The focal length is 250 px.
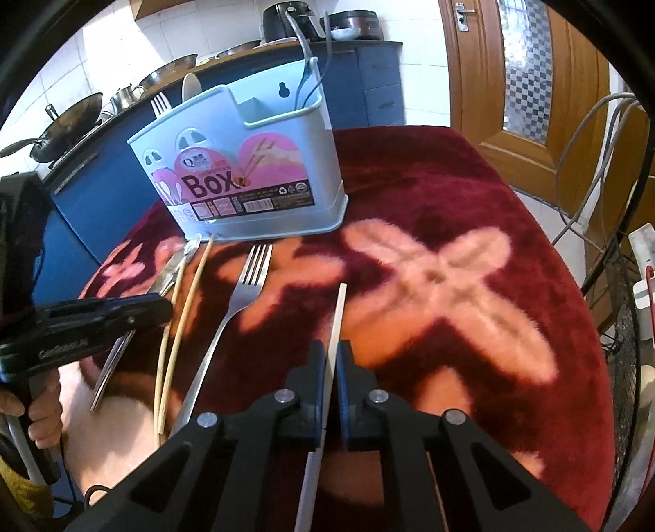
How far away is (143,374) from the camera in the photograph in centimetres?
14.1

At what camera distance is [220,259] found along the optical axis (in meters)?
0.208

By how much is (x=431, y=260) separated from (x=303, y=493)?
0.523 feet

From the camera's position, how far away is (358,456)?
0.093 meters

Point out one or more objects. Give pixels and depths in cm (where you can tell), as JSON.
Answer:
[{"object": "red blanket", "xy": [450, 205], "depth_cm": 20.4}, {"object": "fork", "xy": [249, 282], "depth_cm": 17.9}, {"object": "light blue utensil box", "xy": [254, 123], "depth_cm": 13.8}, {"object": "wooden door", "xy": [524, 61]}]

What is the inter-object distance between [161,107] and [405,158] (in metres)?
0.298

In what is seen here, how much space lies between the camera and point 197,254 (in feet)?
0.727

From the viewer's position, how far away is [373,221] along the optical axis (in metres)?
0.206

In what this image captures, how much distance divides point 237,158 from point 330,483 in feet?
0.684

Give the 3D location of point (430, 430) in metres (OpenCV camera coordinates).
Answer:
(0.031, 0.045, 0.064)

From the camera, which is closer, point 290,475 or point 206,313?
point 290,475

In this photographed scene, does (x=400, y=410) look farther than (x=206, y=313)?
No

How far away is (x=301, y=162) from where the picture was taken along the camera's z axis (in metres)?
0.163

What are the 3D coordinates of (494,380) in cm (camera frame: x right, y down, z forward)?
(8.2, 4.8, 9.8)

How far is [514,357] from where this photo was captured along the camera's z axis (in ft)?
0.334

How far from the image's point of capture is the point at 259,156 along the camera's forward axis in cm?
16.0

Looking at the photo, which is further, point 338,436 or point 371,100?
point 371,100

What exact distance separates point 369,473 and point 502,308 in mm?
117
